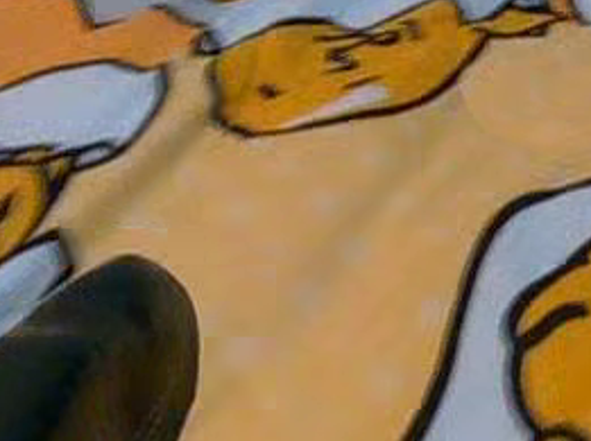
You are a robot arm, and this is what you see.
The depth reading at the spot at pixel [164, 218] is 0.334 m.
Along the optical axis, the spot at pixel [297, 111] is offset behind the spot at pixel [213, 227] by 0.064 m.
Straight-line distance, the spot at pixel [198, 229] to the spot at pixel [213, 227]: 0.005 m.
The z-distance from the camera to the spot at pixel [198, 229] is 0.327 m.
